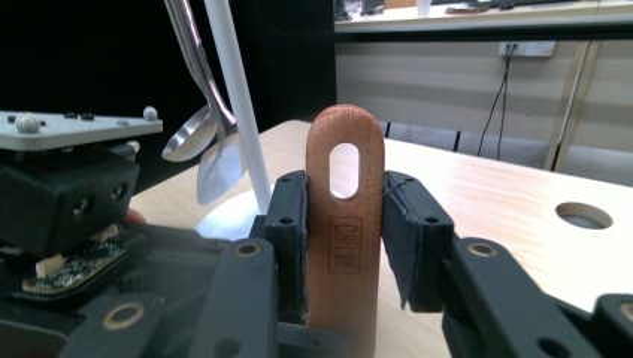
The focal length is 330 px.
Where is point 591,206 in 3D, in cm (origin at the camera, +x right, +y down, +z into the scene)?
(30.8, 3.0, 35.8)

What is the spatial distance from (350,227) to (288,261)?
0.96 inches

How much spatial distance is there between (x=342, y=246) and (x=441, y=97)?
149.4 cm

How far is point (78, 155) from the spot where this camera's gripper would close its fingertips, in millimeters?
104

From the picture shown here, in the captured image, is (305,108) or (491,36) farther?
(305,108)

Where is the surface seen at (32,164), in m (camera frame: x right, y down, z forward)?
(-0.095, -0.005, 0.107)

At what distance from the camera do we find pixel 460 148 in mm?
1741

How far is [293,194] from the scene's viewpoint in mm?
84

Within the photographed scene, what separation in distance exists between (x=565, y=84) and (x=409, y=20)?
610 mm

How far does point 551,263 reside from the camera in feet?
0.980

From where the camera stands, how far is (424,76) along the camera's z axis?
4.693 ft

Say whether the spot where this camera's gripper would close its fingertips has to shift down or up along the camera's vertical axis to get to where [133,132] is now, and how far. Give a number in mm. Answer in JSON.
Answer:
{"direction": "up", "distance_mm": 29}

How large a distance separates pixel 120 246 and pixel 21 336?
0.046 m

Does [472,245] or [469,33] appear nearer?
[472,245]

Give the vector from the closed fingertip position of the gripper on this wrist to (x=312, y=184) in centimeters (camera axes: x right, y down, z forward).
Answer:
(-1.0, -0.7, -2.1)

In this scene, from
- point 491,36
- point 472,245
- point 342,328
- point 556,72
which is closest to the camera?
point 472,245

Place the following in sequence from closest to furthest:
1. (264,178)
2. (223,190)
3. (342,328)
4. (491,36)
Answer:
(342,328) → (264,178) → (223,190) → (491,36)

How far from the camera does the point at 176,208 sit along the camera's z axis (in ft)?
1.585

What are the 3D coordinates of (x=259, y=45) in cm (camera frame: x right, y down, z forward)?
(-18.6, -44.3, 106.5)

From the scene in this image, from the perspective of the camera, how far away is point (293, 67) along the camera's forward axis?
3.950 feet

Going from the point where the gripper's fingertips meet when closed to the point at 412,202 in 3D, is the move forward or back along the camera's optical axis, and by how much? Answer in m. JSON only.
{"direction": "back", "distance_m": 0.029}

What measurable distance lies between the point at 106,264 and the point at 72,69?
34.03 inches

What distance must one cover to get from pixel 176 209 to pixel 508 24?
973mm

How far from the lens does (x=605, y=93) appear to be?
1105 millimetres

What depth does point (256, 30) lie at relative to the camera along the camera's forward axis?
1040 millimetres

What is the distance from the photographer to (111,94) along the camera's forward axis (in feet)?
2.769

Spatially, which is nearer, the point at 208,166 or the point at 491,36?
the point at 208,166
